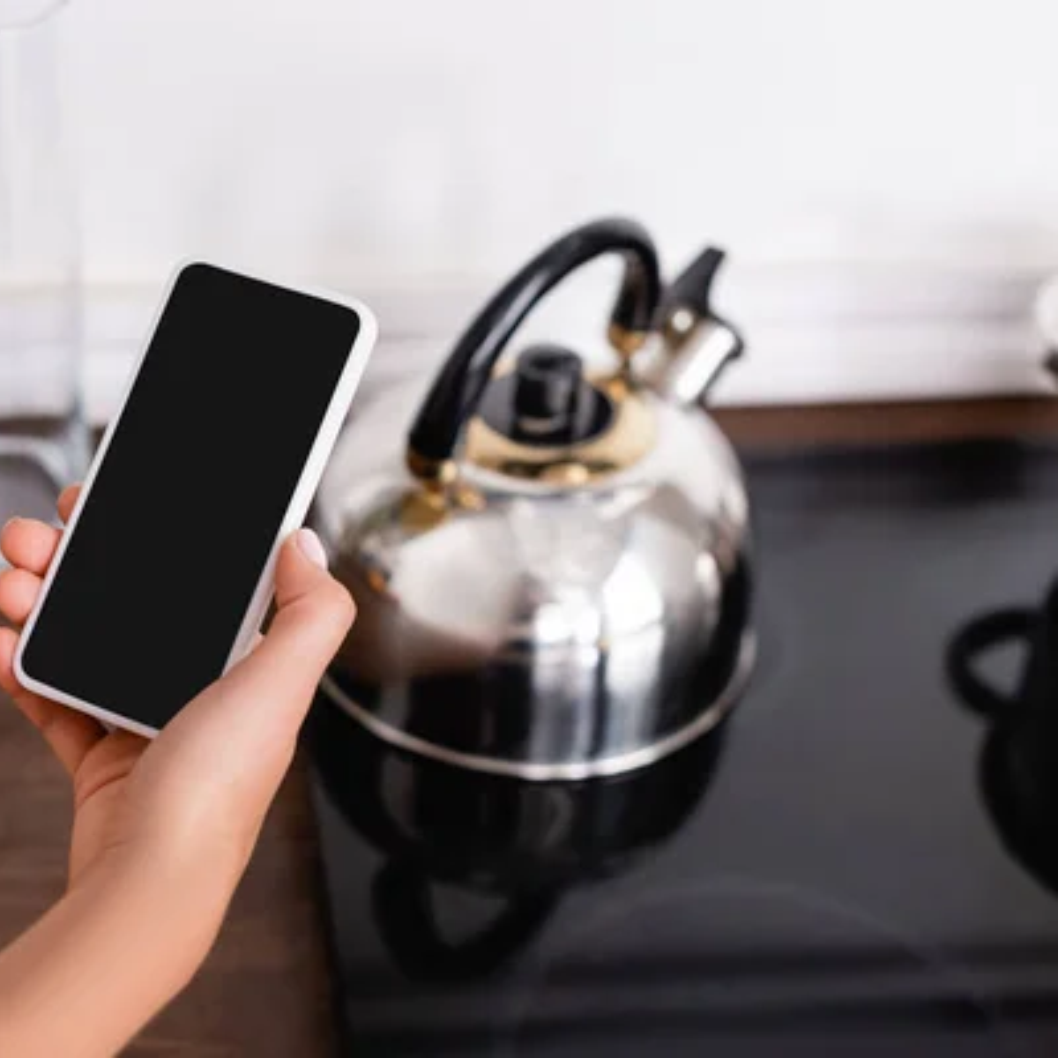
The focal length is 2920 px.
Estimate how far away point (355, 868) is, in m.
1.041
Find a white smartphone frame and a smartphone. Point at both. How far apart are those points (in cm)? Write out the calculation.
White smartphone frame: pixel (286, 519), depth ≈ 95.1 cm
Smartphone: pixel (194, 495), depth ≈ 96.7 cm
Gap in the image plane ≈ 3.2 cm
Depth gap = 96.7 − 95.1 = 1.6 cm
Distance = √(gap in the image plane² + depth gap²) = √(3.2² + 1.6²) = 3.6 cm
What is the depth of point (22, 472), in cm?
122.0
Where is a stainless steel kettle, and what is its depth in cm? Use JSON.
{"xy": [548, 538], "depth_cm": 103.8}
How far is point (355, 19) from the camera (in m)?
1.137
